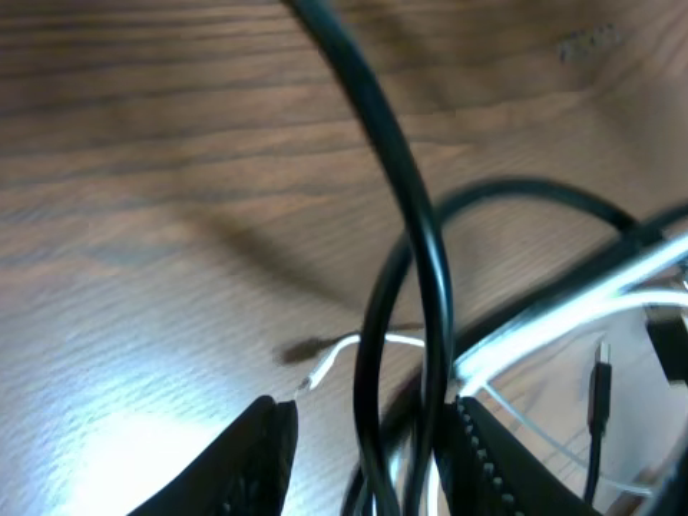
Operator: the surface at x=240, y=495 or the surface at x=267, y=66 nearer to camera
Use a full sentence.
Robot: Measured from the camera, the closer of the surface at x=240, y=495 and the surface at x=267, y=66 is the surface at x=240, y=495.
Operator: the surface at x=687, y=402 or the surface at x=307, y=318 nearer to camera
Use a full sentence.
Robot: Measured from the camera, the closer of the surface at x=687, y=402 and the surface at x=307, y=318 is the surface at x=307, y=318.
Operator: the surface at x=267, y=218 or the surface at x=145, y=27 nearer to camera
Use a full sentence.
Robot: Measured from the camera, the closer of the surface at x=267, y=218 and the surface at x=145, y=27 is the surface at x=145, y=27.
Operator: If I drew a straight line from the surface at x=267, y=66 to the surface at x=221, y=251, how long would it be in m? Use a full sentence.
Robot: A string stretched from the surface at x=267, y=66 to the surface at x=221, y=251 would measure 0.084 m.
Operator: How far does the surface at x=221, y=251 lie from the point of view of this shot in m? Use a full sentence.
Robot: In this image, the depth of the surface at x=221, y=251 is roughly 0.205 m.
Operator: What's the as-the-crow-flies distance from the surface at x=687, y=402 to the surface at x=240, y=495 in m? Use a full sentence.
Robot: Going straight from the surface at x=687, y=402 to the surface at x=240, y=495 covers 0.568 m.
